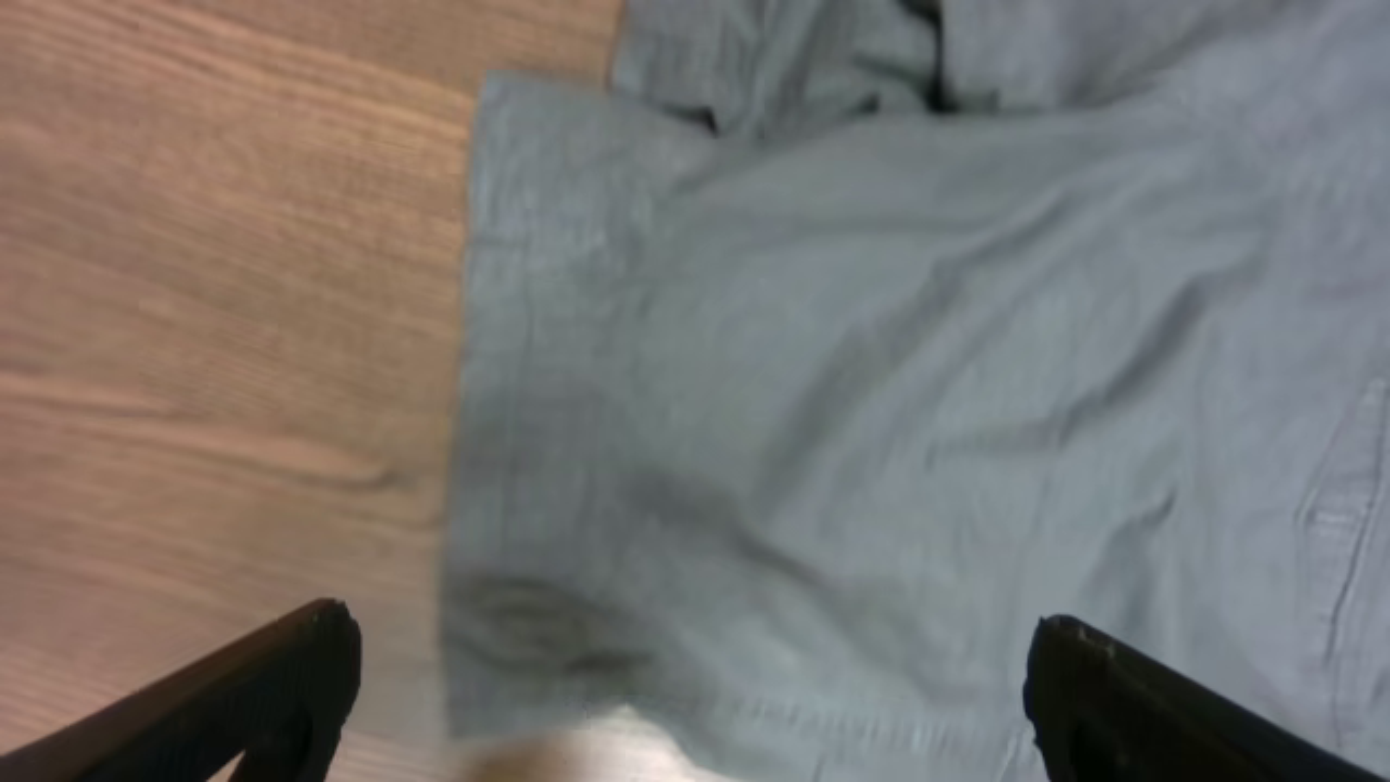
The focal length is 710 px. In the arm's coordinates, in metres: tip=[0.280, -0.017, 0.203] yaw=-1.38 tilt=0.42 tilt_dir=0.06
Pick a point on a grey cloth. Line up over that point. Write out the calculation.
Grey cloth: pixel (928, 368)
Going straight down, the gripper lands at: (667, 450)
Gap right in the picture ≈ 0.114 m
Gap up in the picture ≈ 0.037 m
Picture right, in the arm's axes = (cos(yaw), sin(yaw)) = (cos(-1.38), sin(-1.38)) = (0.190, -0.982)
Picture up, in the arm's axes = (-sin(yaw), cos(yaw)) = (0.982, 0.190)
Move = gap right · picture right + gap up · picture up = 0.114 · (0.190, -0.982) + 0.037 · (0.982, 0.190) = (0.058, -0.105) m
Target = tip + move = (0.280, -0.017) + (0.058, -0.105) = (0.338, -0.122) m
Distance to move = √(0.058² + (-0.105)²) = 0.120 m
Lined up before moving (within 0.02 m)? 0.120 ≥ 0.02, so no
